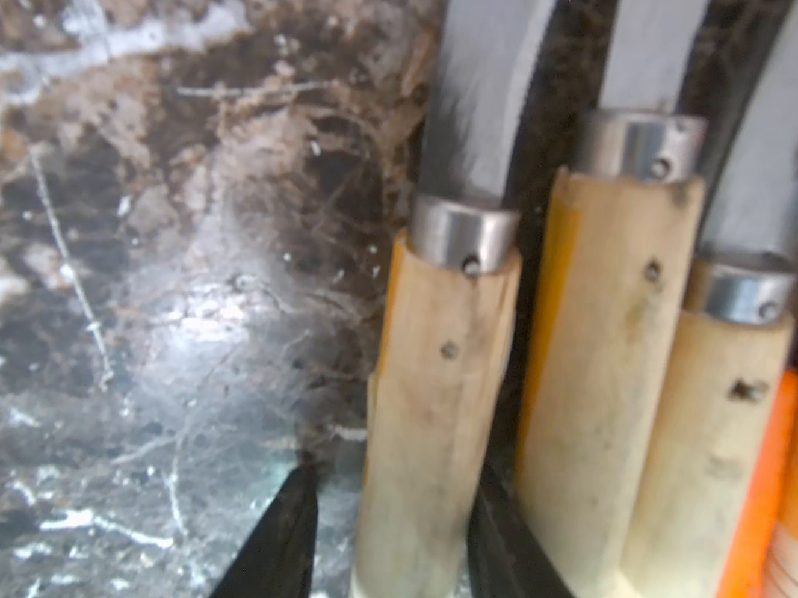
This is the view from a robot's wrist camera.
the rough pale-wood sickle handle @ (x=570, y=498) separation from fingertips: 1.6 in
